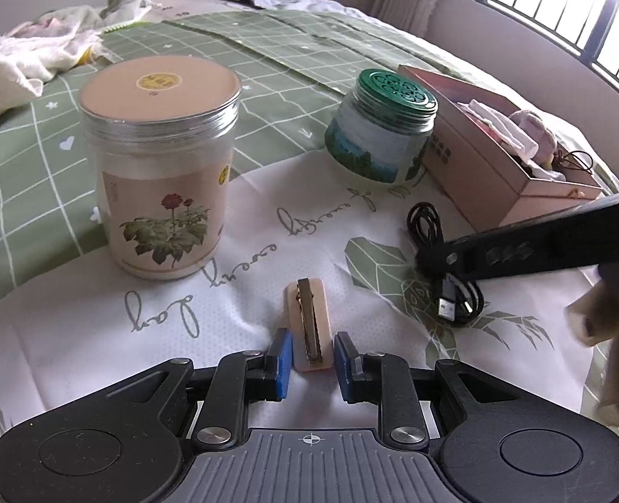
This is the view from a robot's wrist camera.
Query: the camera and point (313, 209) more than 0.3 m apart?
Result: no
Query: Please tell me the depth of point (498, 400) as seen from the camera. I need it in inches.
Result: I'd say 2.7 in.
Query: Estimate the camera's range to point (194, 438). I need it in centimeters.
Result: It's 5.8 cm away.
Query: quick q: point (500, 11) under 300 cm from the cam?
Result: yes
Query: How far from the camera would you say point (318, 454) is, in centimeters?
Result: 5.5 cm from the camera.
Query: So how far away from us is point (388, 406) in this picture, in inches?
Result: Point (388, 406) sits about 2.7 in away.
